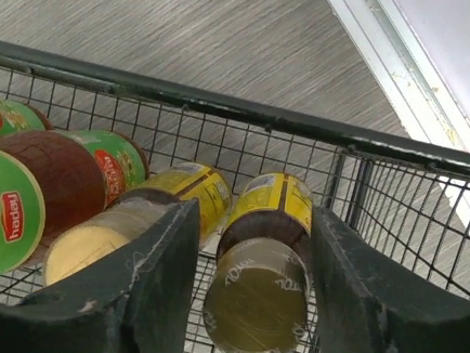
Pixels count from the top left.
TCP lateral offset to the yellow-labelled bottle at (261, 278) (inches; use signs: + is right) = +0.1
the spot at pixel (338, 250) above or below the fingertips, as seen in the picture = below
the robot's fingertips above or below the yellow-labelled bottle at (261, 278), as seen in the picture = above
